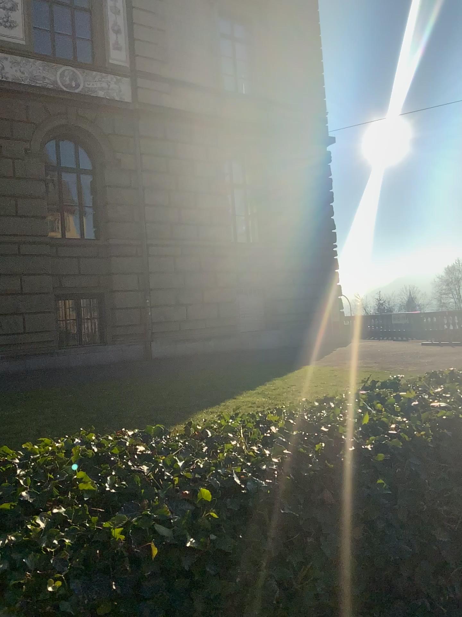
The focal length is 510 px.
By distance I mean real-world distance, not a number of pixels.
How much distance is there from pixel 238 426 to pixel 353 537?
57 cm

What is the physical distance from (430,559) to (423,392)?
888 millimetres

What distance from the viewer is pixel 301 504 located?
148 centimetres

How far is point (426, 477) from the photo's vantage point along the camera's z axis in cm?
170

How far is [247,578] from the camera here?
1.20 metres

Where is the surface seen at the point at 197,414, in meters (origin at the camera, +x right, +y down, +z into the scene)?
(-0.14, 0.47, 2.13)

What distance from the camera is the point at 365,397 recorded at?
7.50 ft

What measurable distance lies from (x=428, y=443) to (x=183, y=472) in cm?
90

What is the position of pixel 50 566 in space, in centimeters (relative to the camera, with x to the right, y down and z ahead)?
(-38, 56, 108)

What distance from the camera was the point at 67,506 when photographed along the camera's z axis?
4.28 feet

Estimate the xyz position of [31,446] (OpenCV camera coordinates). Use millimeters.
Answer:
(-636, 460, 1632)

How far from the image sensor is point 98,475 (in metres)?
1.46

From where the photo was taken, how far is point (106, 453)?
1597 millimetres

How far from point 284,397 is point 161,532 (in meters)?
1.31

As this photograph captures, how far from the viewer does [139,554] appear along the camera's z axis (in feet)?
3.80

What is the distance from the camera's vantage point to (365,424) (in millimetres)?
1876
